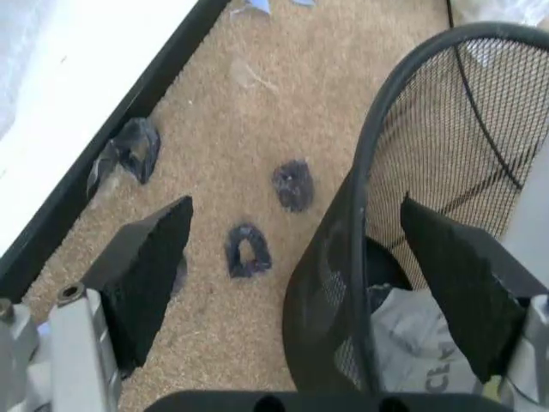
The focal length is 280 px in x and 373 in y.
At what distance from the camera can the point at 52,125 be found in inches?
10.51

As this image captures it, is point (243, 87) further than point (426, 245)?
Yes

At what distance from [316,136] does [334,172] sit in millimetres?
53

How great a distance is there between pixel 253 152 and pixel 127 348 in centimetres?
35.0

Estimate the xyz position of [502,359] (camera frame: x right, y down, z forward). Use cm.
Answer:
(6.4, 3.2, 7.8)

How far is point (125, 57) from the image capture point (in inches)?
12.61

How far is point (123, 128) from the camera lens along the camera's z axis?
348 mm

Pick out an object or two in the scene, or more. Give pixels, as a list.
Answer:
- black mesh trash bin (412, 172)

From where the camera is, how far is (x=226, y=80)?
1.434 feet

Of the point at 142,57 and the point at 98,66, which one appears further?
the point at 142,57

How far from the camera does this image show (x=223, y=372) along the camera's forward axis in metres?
0.33

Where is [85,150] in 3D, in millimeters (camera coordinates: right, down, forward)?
(-216, -48, 317)

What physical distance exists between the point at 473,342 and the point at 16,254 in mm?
381

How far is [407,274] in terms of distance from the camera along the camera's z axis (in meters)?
0.38

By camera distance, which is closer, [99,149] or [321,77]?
[99,149]

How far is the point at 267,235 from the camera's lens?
0.39 m

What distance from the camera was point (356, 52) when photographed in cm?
50.2

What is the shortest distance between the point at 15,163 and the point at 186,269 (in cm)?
18.5
